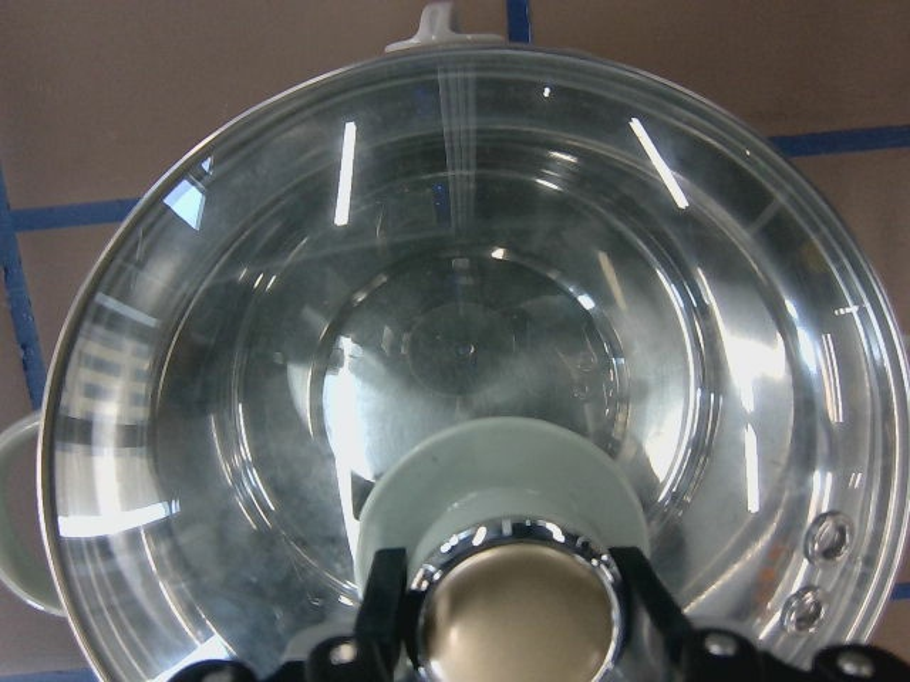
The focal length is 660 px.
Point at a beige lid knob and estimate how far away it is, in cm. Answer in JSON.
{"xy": [514, 617], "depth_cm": 12.8}
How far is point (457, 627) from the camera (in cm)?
12.9
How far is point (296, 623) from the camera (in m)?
0.230
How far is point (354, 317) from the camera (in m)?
0.269
